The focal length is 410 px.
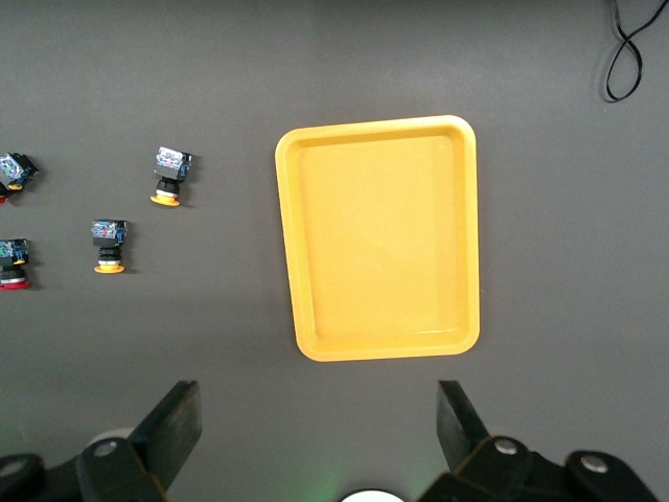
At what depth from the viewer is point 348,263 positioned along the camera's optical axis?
0.593 meters

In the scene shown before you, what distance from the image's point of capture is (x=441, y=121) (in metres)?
0.526

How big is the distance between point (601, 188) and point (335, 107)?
0.381m

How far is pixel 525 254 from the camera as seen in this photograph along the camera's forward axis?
574 millimetres

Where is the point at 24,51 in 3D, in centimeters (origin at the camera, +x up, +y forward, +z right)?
(28.4, 56.8, -44.2)

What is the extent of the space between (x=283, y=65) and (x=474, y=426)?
1.766ft

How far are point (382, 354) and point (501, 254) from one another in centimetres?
22.4

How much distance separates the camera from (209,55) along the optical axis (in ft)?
1.807

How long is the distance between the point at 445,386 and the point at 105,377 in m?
0.691

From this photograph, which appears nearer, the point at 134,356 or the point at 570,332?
the point at 570,332

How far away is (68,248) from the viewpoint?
625mm

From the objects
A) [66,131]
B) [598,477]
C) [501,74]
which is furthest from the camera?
[66,131]

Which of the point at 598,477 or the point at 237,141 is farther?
the point at 237,141

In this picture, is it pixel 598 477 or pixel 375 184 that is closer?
pixel 598 477

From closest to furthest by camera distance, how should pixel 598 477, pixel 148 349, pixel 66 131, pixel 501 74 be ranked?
pixel 598 477
pixel 501 74
pixel 66 131
pixel 148 349

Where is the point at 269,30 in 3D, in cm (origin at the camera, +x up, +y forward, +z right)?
(29.7, 53.9, -9.2)

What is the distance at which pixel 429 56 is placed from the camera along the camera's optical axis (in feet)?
1.741

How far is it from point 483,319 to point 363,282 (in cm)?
18.6

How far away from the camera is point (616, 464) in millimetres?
95

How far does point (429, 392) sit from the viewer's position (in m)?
0.628

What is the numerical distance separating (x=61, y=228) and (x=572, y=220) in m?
0.756

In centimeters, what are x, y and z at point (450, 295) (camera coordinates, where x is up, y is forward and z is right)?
(-6.3, 59.2, 16.5)

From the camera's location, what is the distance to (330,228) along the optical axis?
0.584m
